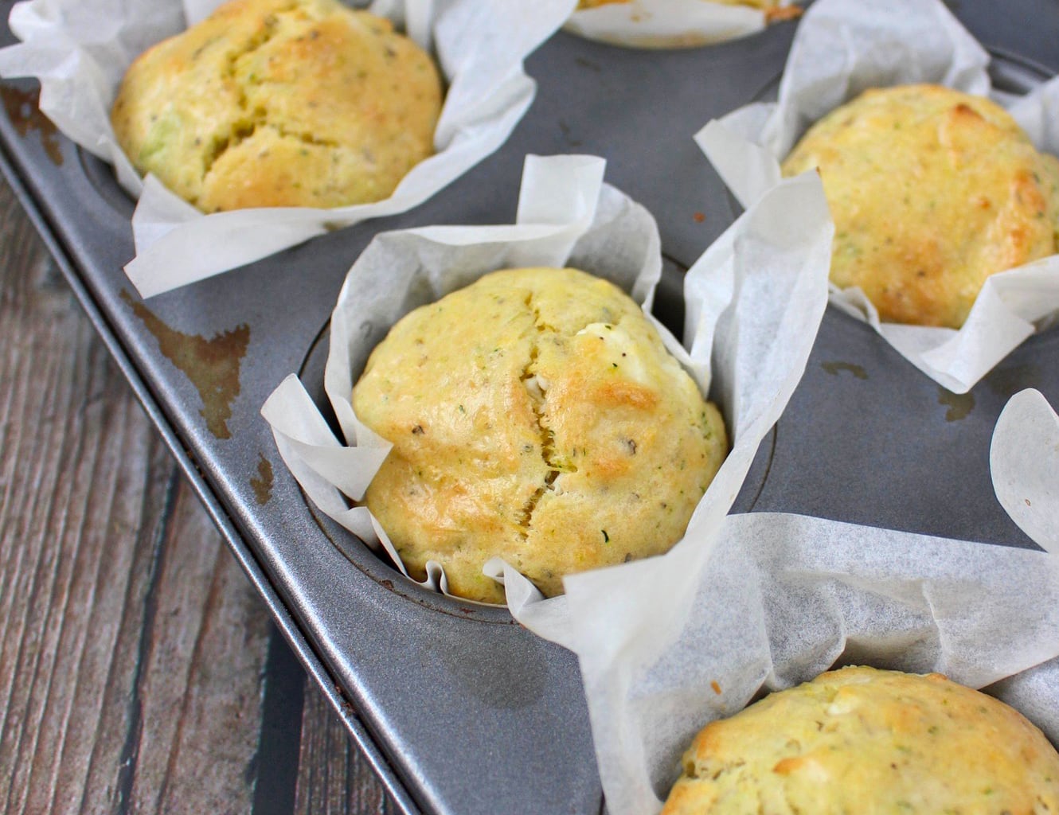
the muffin seen at x=533, y=430 how wide
Answer: Approx. 6.6 cm
Give me the width of the white paper liner seen at x=622, y=249, please.
Answer: Approx. 11.4 cm
Which is closer to where the photo was taken from, the muffin seen at x=533, y=430 or the white paper liner seen at x=622, y=249?
Answer: The muffin
